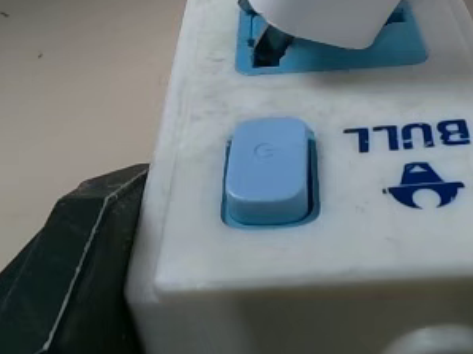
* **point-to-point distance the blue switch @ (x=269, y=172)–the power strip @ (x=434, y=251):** 1 inch
